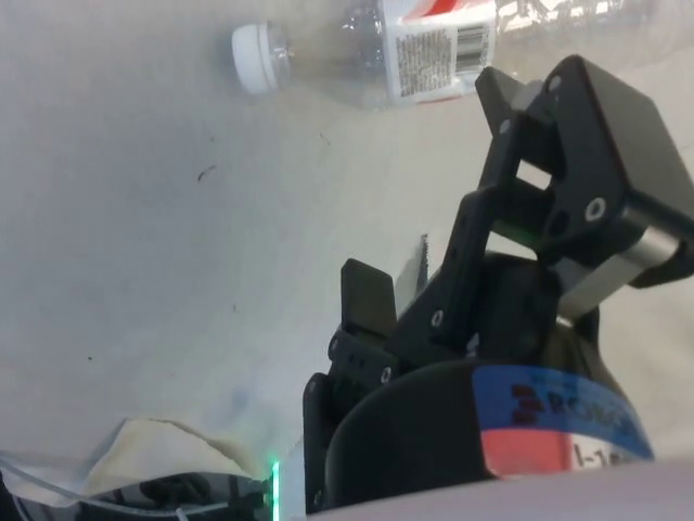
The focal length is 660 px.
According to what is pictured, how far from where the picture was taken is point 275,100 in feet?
1.259

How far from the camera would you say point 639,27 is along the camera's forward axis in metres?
0.357

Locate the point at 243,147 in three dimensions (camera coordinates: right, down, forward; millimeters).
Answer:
(-65, -77, 405)

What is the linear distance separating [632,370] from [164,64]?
47.0 cm

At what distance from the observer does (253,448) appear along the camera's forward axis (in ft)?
2.066

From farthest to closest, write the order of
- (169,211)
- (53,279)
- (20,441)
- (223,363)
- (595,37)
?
1. (20,441)
2. (223,363)
3. (53,279)
4. (169,211)
5. (595,37)

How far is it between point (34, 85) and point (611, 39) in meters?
0.316

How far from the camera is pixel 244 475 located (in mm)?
643

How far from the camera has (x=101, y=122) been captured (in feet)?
1.274

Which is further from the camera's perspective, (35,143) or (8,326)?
(8,326)

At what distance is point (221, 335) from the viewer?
1.736ft

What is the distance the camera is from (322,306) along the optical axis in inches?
20.13

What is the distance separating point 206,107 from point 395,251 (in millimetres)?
167

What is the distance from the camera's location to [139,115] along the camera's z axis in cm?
38.6

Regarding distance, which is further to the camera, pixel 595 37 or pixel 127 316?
pixel 127 316

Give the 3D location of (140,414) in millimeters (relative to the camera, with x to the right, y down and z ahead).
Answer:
(-187, 128, 597)

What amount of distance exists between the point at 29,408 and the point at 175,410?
123 mm

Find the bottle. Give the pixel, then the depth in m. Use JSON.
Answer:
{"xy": [434, 39], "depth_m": 0.299}
